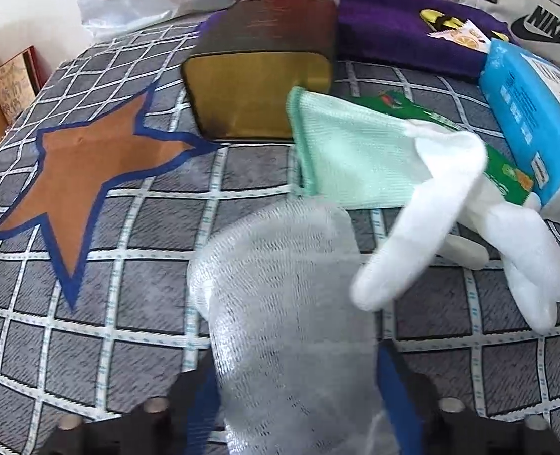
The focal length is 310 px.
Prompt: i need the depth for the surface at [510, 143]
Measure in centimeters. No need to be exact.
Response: approximately 18 centimeters

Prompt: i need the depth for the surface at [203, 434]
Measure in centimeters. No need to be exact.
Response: approximately 7 centimeters

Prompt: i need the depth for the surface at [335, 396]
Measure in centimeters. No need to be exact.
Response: approximately 10 centimeters

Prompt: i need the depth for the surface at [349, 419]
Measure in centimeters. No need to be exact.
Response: approximately 9 centimeters

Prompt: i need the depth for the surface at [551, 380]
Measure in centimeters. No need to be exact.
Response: approximately 9 centimeters

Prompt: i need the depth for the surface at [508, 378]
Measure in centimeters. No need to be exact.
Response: approximately 10 centimeters

